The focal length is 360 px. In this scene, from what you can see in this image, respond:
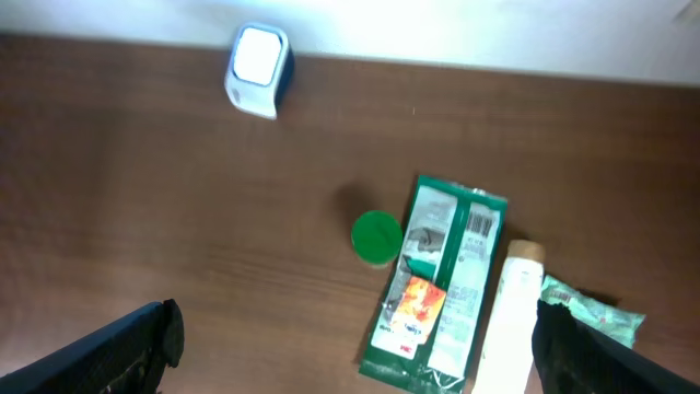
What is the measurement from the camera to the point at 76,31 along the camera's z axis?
70.8 centimetres

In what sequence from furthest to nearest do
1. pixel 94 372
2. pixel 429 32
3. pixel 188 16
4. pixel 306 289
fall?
1. pixel 188 16
2. pixel 429 32
3. pixel 306 289
4. pixel 94 372

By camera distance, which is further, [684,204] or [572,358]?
[684,204]

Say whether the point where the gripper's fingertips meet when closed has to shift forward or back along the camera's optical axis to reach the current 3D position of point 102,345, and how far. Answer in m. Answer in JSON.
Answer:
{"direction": "back", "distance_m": 0.024}

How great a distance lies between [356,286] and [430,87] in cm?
36.5

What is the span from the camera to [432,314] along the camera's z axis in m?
0.467

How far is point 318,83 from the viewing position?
0.640m

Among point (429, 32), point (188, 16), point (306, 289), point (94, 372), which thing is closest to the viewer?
point (94, 372)

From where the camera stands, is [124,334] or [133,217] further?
[133,217]

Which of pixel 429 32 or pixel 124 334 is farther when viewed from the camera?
pixel 429 32

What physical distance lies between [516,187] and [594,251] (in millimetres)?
140

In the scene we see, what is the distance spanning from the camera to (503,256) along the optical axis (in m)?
0.522

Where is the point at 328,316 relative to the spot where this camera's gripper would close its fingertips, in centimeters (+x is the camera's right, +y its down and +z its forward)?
(-2.6, 14.0, 41.6)

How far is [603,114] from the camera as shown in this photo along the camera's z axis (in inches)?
23.07

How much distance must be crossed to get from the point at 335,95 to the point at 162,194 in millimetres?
339

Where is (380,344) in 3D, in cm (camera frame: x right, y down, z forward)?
(4.6, 20.5, 48.8)

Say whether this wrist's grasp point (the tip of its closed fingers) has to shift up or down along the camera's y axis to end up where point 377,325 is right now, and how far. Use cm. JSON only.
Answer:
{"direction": "down", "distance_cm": 14.8}

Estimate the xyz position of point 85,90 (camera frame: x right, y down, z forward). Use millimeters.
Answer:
(-498, -201, 670)

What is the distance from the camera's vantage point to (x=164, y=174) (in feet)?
1.974

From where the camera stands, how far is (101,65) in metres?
0.687

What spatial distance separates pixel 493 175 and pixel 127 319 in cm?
56.3

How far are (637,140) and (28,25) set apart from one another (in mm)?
1152

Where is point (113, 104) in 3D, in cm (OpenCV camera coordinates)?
(-43.6, -17.0, 65.6)

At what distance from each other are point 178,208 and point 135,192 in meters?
0.087

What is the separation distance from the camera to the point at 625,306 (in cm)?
49.0

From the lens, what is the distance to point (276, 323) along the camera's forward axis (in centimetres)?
51.3

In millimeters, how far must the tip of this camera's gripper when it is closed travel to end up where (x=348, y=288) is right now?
439
